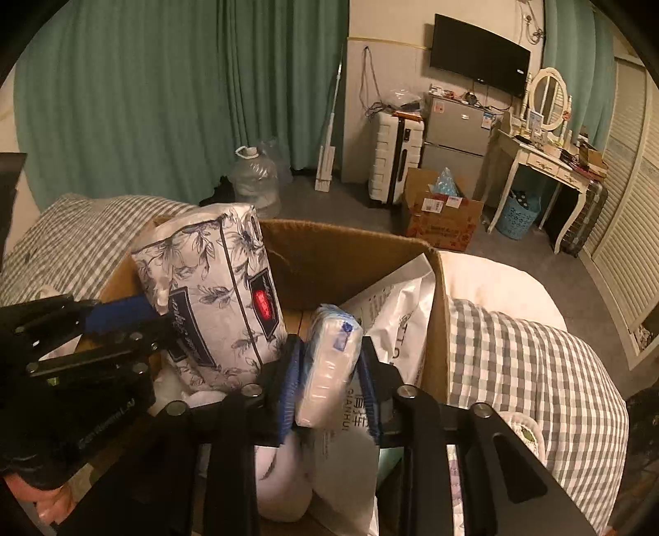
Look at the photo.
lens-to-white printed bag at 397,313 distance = 0.12 m
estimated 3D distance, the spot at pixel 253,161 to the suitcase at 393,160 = 0.78 m
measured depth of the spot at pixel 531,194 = 1.36 m
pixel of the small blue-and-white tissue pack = 330,363
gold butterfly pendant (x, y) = can't see any gold butterfly pendant
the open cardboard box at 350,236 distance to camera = 0.14 m
